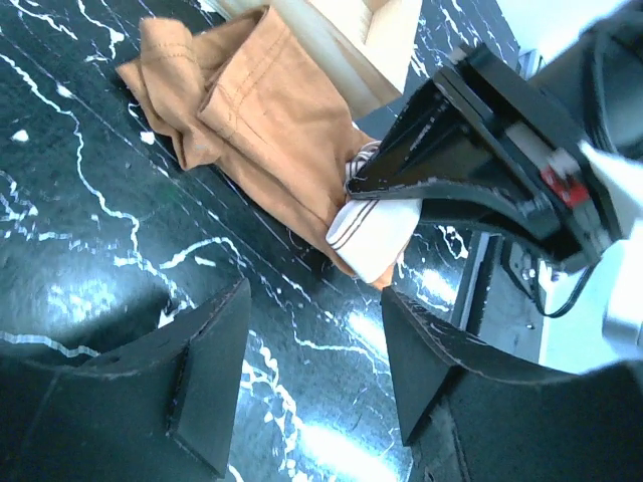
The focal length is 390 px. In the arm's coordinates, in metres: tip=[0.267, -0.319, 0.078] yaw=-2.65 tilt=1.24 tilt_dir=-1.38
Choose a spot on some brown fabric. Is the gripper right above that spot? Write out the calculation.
Brown fabric: at (244, 104)
Going straight down, the gripper lands at: (231, 308)
Gap right in the picture ≈ -0.017 m (as if seen from straight overhead; perspective puts the point's pixel right of the landing spot)
Gap up in the picture ≈ 0.094 m
Picture right, in the arm's axes = (cos(yaw), sin(yaw)) = (cos(-2.65), sin(-2.65)) = (-0.882, -0.472)
Picture up, in the arm's axes = (-sin(yaw), cos(yaw)) = (0.472, -0.882)
Move = gap right × picture right + gap up × picture up = -0.017 × (-0.882, -0.472) + 0.094 × (0.472, -0.882) = (0.059, -0.075) m
Target = tip + move = (0.267, -0.319) + (0.059, -0.075) = (0.326, -0.394) m
Length of the move = √(0.059² + (-0.075)²) = 0.095 m
Lined up (within 0.02 m)? 0.095 ≥ 0.02, so no
